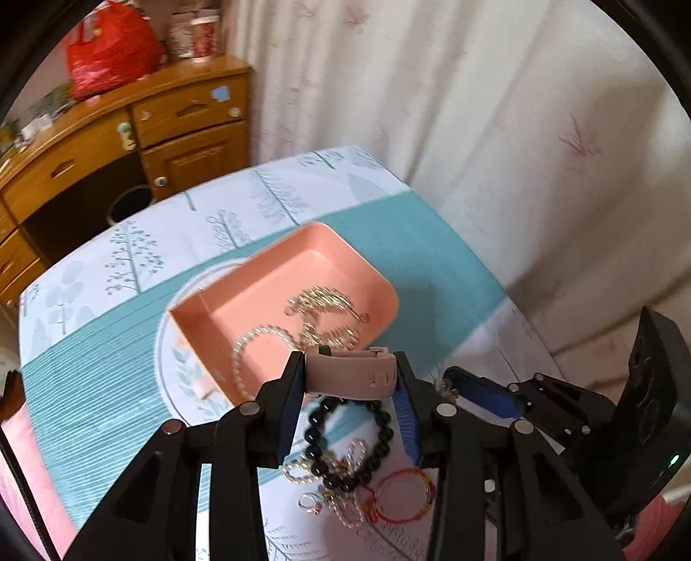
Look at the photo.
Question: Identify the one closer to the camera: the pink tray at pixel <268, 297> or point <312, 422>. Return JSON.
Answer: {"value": "point <312, 422>"}

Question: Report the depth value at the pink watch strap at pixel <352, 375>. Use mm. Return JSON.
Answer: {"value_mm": 112}

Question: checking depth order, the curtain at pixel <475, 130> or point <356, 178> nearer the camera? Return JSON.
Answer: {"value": "curtain at pixel <475, 130>"}

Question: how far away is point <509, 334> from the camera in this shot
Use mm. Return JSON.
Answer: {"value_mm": 312}

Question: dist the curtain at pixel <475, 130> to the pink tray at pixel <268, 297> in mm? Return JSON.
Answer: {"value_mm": 338}

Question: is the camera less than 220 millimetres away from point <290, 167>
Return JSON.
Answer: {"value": false}

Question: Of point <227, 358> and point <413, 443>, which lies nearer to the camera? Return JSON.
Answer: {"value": "point <413, 443>"}

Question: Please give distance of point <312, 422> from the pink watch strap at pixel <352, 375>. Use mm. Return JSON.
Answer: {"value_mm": 124}

